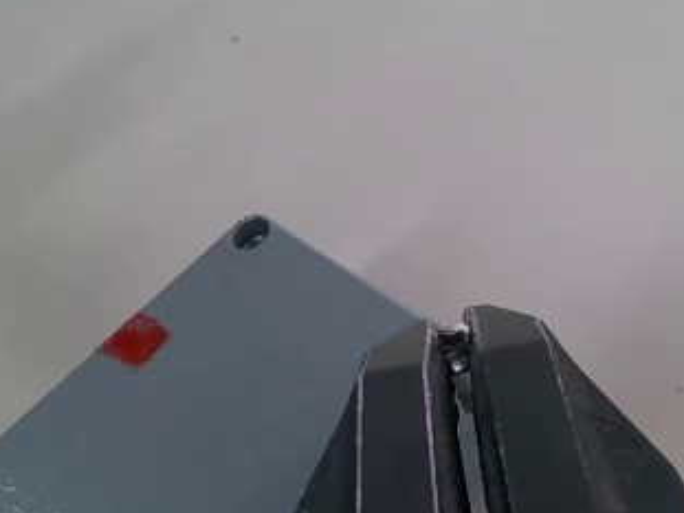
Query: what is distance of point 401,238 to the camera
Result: Estimated at 21.3 cm.
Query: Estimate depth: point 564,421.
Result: Maybe 7.0 cm.
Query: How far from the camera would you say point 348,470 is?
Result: It's 7.4 cm away.
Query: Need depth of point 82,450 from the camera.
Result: Looks like 12.4 cm.
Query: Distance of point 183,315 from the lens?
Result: 13.9 cm from the camera.
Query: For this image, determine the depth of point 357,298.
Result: It's roughly 13.6 cm from the lens.
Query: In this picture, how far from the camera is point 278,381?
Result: I'd estimate 12.5 cm.
